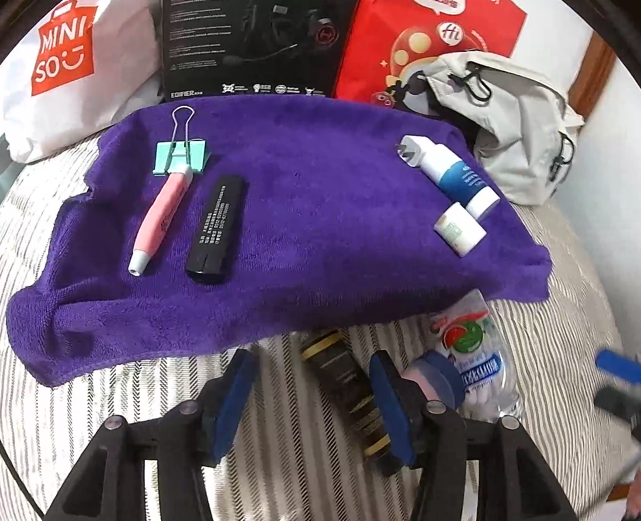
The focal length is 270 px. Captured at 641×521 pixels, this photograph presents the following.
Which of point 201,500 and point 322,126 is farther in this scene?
point 322,126

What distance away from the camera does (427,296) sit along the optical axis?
12.4cm

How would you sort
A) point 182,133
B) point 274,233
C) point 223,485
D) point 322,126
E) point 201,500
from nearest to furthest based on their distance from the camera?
point 201,500 → point 223,485 → point 274,233 → point 182,133 → point 322,126

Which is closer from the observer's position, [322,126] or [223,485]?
[223,485]

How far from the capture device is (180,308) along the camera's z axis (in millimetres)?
90

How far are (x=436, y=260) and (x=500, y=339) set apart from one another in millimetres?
76

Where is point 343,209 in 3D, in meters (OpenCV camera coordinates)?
(0.016, -0.036, 0.184)

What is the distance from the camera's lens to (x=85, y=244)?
0.104m

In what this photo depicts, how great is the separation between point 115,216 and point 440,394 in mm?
214

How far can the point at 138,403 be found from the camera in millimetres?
92

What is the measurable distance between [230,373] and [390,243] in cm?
12.9

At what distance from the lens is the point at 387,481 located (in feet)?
0.307

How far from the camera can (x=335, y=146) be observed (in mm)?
231

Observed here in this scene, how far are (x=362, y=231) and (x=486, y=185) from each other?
0.424 feet

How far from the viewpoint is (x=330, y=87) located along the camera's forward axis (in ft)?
0.931

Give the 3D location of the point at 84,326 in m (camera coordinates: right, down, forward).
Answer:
(-0.101, 0.025, 0.077)

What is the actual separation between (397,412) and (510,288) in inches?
5.55

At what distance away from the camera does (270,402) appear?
0.359 ft

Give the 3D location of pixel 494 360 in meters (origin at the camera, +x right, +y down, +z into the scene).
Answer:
(0.089, 0.048, 0.107)

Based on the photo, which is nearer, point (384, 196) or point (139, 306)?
point (139, 306)

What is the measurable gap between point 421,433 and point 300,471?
0.065 meters

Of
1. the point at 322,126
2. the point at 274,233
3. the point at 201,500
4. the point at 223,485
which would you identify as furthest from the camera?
the point at 322,126

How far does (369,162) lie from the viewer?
0.746 feet
